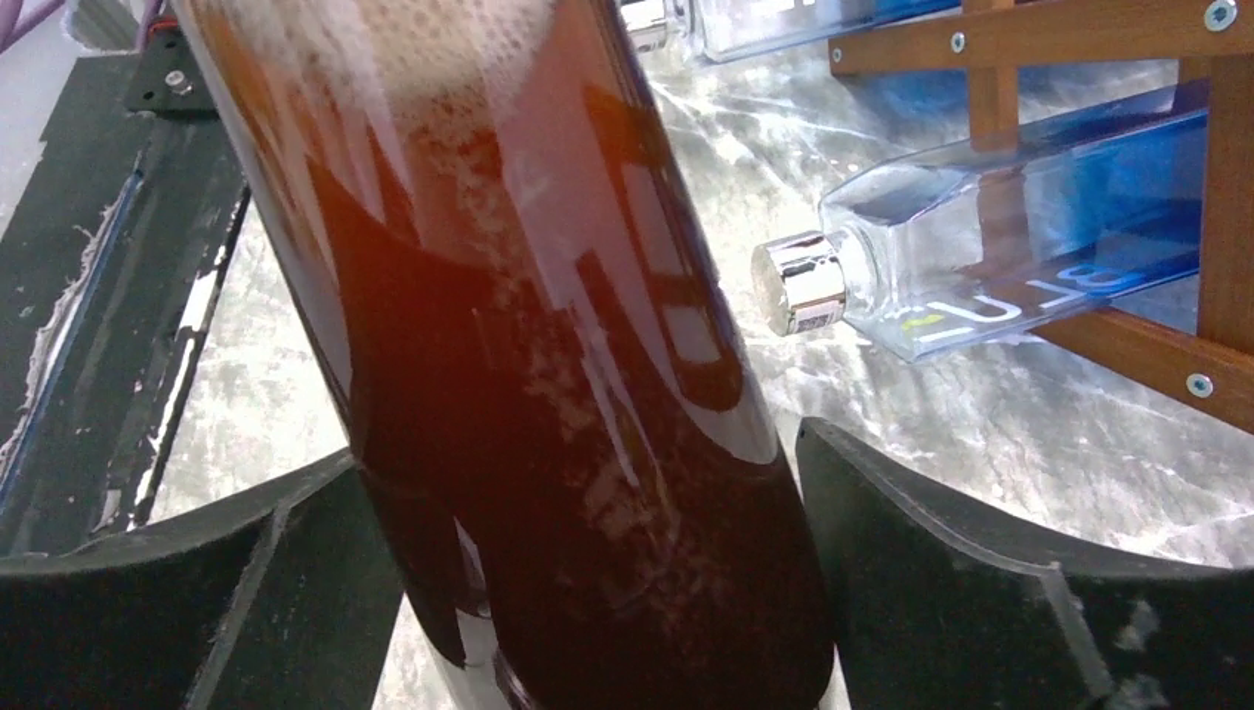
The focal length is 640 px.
**teleop here, will the silver cap at (x=799, y=277) fit between the pads at 2 cm open?**
no

**What depth does the camera see the bottle at (x=978, y=243) at? Answer in centimeters. Number only.**
20.9

**Straight-line distance, the silver cap at (x=799, y=277) to the bottle at (x=978, y=243)? Answer in centimeters. Number only.**
5.9

